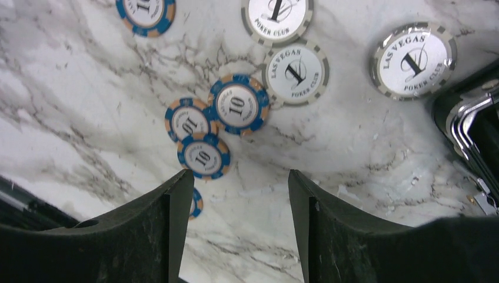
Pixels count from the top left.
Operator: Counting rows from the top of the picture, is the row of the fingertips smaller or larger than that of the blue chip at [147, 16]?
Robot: larger
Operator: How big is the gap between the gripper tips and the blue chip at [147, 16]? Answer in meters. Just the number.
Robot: 0.116
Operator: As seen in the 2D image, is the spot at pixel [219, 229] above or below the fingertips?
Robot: below
